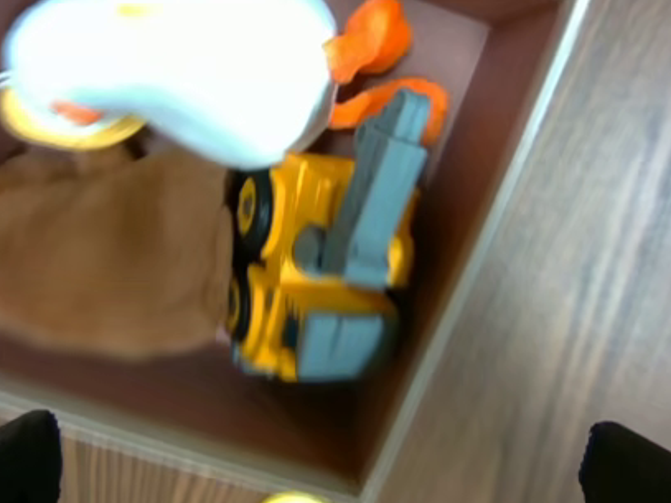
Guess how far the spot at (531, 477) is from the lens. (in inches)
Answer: Around 12.2 in.
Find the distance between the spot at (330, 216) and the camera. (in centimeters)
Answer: Around 19.8 cm.
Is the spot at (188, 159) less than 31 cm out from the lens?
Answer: Yep.
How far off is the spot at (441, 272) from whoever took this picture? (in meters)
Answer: Around 0.195 m.
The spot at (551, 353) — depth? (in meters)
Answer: Around 0.286 m.
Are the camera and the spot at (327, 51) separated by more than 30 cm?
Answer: Nope.
